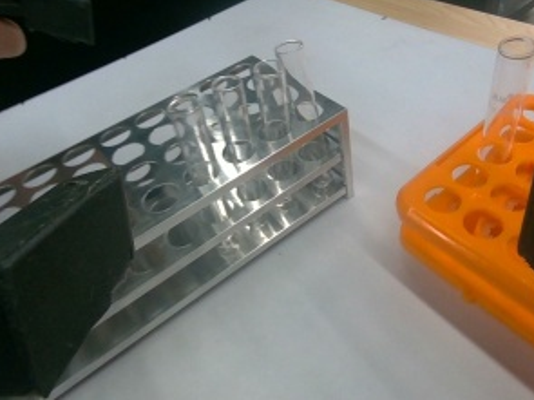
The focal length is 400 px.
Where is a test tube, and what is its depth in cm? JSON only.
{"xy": [516, 49], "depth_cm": 16.2}
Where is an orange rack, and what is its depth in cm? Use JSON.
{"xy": [464, 198], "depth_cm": 19.6}
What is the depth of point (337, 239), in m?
0.249
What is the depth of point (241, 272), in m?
0.243
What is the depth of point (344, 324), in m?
0.211
